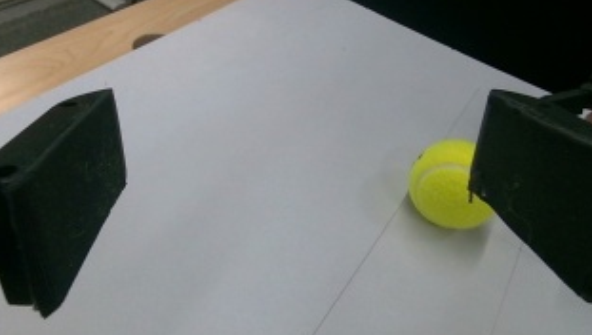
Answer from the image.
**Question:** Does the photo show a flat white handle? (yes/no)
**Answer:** no

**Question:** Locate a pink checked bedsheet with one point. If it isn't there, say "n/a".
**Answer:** n/a

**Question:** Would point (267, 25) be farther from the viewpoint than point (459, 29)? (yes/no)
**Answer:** no

